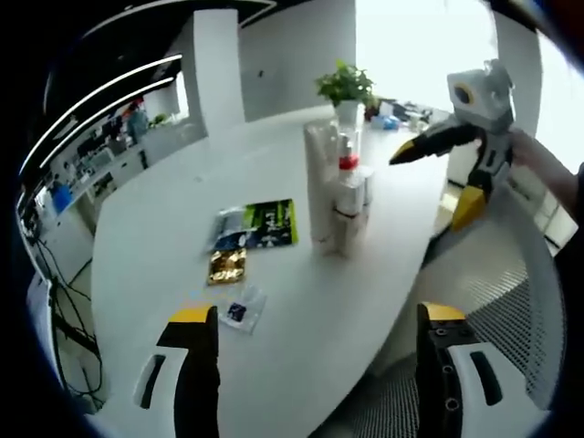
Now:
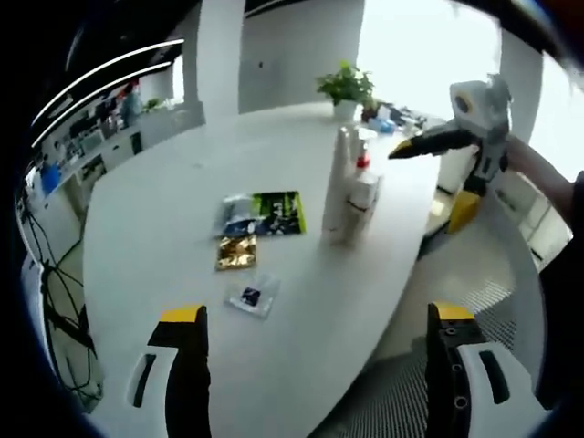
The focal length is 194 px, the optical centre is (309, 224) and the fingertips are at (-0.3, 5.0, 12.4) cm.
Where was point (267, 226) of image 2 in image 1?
[258, 238]
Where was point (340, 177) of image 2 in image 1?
[320, 182]
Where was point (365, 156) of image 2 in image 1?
[351, 156]
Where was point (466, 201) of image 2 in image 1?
[471, 196]
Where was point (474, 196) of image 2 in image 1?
[478, 191]
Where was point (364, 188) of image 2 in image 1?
[350, 192]
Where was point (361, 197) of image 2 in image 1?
[348, 203]
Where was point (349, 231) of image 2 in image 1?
[340, 240]
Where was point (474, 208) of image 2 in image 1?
[478, 204]
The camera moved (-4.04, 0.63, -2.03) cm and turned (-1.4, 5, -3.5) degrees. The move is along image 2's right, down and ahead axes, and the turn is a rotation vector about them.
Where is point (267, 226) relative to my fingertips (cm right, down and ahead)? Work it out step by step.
Match in image 1: (258, 238)
Lens distortion: small
Corrected for the turn = (258, 238) rotated by (1.4, -5, 3.5) degrees = (239, 230)
Shift in x = 239 - 267 = -28 px
Pixels from centre = 239 - 309 = -70 px
Depth = (focal length · move right - pixels from centre · move ahead) / shift = (194 · (-4.04) - (-70) · (-2.03)) / (-28) = (-783.76 - 142.1) / (-28) = -925.86 / (-28) = 33.1 cm
Right of the camera ≈ -7.3 cm
Down from the camera ≈ 0.2 cm
Offset = (right, down, depth) - fingertips = (-7.3, 0.2, 33.1) - (-0.3, 5.0, 12.4) = (-7.0, -4.8, 20.7) cm
Would the fingertips close on that exact spot? no
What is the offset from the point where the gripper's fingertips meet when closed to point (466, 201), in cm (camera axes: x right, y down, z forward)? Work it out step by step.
Match in image 1: (471, 196)
Lens distortion: too large to triangulate
Estimated depth ≈ 14.2 cm
Right of the camera ≈ 15.3 cm
Down from the camera ≈ -2.3 cm
Offset = (right, down, depth) - fingertips = (15.3, -2.3, 14.2) - (-0.3, 5.0, 12.4) = (15.6, -7.3, 1.8) cm
Would the fingertips close on that exact spot? no
